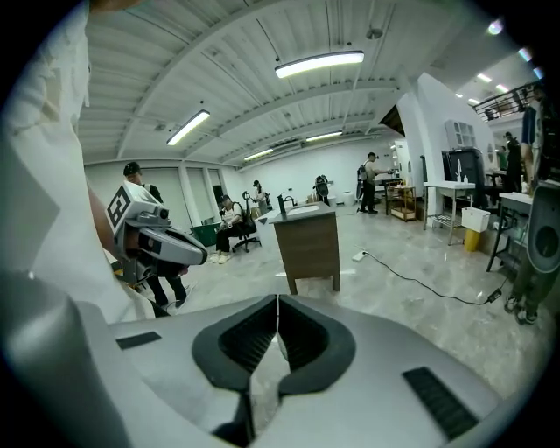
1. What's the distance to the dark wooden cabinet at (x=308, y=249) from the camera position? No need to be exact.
101 cm
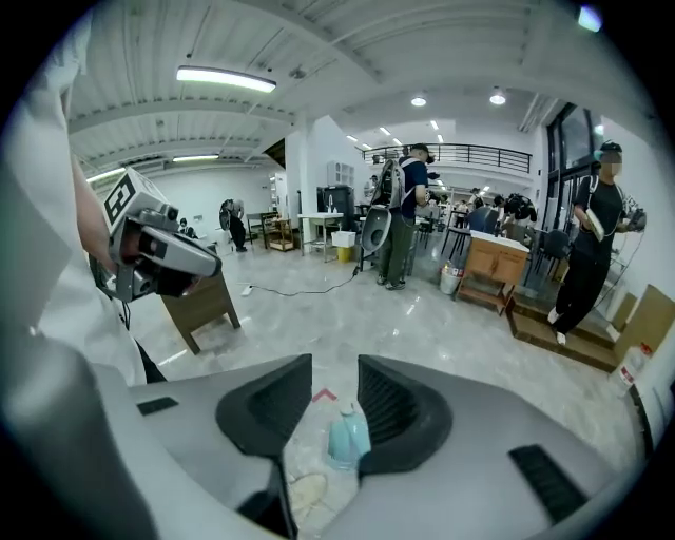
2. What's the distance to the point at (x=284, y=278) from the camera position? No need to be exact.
212 cm
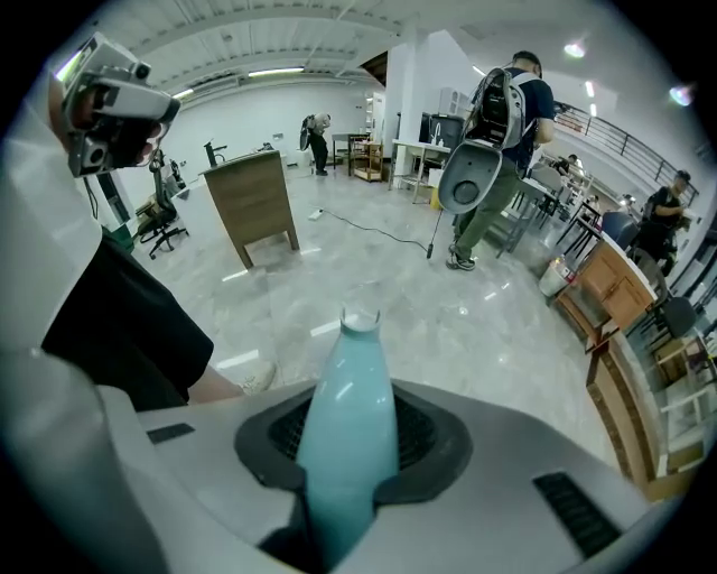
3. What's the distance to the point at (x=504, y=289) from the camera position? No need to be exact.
110 cm
